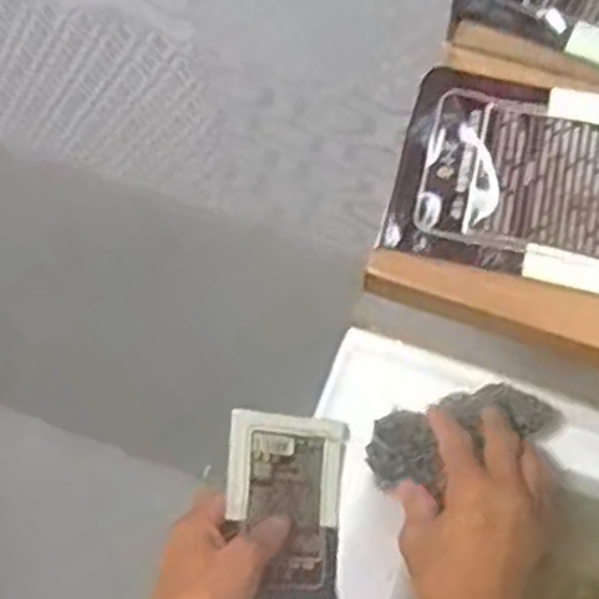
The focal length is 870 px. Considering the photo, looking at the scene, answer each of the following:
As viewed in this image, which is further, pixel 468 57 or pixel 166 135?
pixel 166 135

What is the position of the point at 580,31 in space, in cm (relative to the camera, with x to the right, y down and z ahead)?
(10.7, -10.1, 32.6)

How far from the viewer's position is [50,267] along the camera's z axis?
1.49 meters

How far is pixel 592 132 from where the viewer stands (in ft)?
1.01

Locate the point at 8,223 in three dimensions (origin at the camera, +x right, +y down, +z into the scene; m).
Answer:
(-0.483, -0.126, 1.445)

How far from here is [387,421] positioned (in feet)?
1.95

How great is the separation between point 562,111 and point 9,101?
344 millimetres

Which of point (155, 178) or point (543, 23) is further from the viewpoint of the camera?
point (155, 178)

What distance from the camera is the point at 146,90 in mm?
461

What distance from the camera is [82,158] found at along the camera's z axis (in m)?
0.56

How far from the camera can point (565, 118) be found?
1.019 ft

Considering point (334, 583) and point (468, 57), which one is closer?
point (468, 57)

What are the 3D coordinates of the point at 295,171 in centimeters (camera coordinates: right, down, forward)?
(-0.2, -7.1, 47.7)

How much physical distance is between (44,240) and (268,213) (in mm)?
1039

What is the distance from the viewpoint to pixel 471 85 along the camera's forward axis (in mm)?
320

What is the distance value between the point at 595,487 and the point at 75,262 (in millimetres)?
1095

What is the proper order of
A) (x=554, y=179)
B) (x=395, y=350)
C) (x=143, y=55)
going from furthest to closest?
(x=395, y=350), (x=143, y=55), (x=554, y=179)

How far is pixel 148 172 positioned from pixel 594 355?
338 mm

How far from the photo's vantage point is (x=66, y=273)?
150.0 cm

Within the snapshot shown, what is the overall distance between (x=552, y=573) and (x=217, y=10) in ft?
1.40

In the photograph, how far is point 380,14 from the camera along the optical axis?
359 mm

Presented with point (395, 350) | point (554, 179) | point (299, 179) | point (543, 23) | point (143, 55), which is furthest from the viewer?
point (395, 350)

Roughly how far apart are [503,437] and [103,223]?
1066 millimetres
